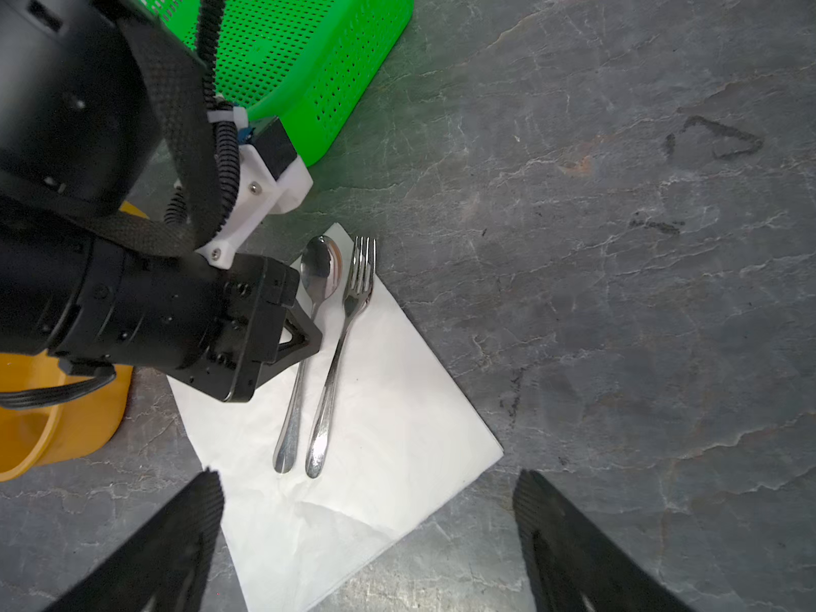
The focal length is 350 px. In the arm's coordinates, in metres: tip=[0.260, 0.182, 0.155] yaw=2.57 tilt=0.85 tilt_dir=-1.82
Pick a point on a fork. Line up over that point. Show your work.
Fork: at (363, 253)
Where the gripper would land: (436, 448)
Offset right in the picture ≈ -0.049 m
Offset up in the picture ≈ 0.134 m
Picture right, in the arm's axes = (cos(yaw), sin(yaw)) = (cos(2.57), sin(2.57)) = (-0.841, 0.541)
Picture up, in the arm's axes = (-sin(yaw), cos(yaw)) = (-0.541, -0.841)
Move = offset right × picture right + offset up × picture up = -0.049 × (-0.841, 0.541) + 0.134 × (-0.541, -0.841) = (-0.031, -0.139) m
Goal = tip + move = (0.260, 0.182) + (-0.031, -0.139) = (0.229, 0.043) m
Distance to move = √((-0.031)² + (-0.139)²) = 0.142 m
Lined up already (within 0.02 m)? 0.142 ≥ 0.02, so no
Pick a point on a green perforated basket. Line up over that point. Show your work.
Green perforated basket: at (323, 56)
Where the gripper would land: (436, 448)
Offset right in the picture ≈ -0.044 m
Offset up in the picture ≈ 0.222 m
Picture right, in the arm's axes = (cos(yaw), sin(yaw)) = (cos(2.57), sin(2.57)) = (-0.841, 0.541)
Picture up, in the arm's axes = (-sin(yaw), cos(yaw)) = (-0.541, -0.841)
Move = offset right × picture right + offset up × picture up = -0.044 × (-0.841, 0.541) + 0.222 × (-0.541, -0.841) = (-0.083, -0.211) m
Goal = tip + move = (0.260, 0.182) + (-0.083, -0.211) = (0.177, -0.029) m
Distance to move = √((-0.083)² + (-0.211)²) = 0.227 m
Lined up already (within 0.02 m)? 0.227 ≥ 0.02, so no
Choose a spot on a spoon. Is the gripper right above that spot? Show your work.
Spoon: at (319, 256)
Where the gripper would land: (436, 448)
Offset right in the picture ≈ -0.077 m
Offset up in the picture ≈ 0.127 m
Picture right, in the arm's axes = (cos(yaw), sin(yaw)) = (cos(2.57), sin(2.57)) = (-0.841, 0.541)
Picture up, in the arm's axes = (-sin(yaw), cos(yaw)) = (-0.541, -0.841)
Move = offset right × picture right + offset up × picture up = -0.077 × (-0.841, 0.541) + 0.127 × (-0.541, -0.841) = (-0.004, -0.148) m
Goal = tip + move = (0.260, 0.182) + (-0.004, -0.148) = (0.256, 0.034) m
Distance to move = √((-0.004)² + (-0.148)²) = 0.148 m
Lined up (within 0.02 m)? 0.148 ≥ 0.02, so no
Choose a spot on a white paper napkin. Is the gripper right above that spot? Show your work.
White paper napkin: at (306, 530)
Where the gripper would land: (436, 448)
Offset right in the picture ≈ -0.090 m
Offset up in the picture ≈ -0.049 m
Picture right, in the arm's axes = (cos(yaw), sin(yaw)) = (cos(2.57), sin(2.57)) = (-0.841, 0.541)
Picture up, in the arm's axes = (-sin(yaw), cos(yaw)) = (-0.541, -0.841)
Move = offset right × picture right + offset up × picture up = -0.090 × (-0.841, 0.541) + (-0.049) × (-0.541, -0.841) = (0.102, -0.007) m
Goal = tip + move = (0.260, 0.182) + (0.102, -0.007) = (0.362, 0.175) m
Distance to move = √(0.102² + (-0.007)²) = 0.102 m
Lined up (within 0.02 m)? 0.102 ≥ 0.02, so no
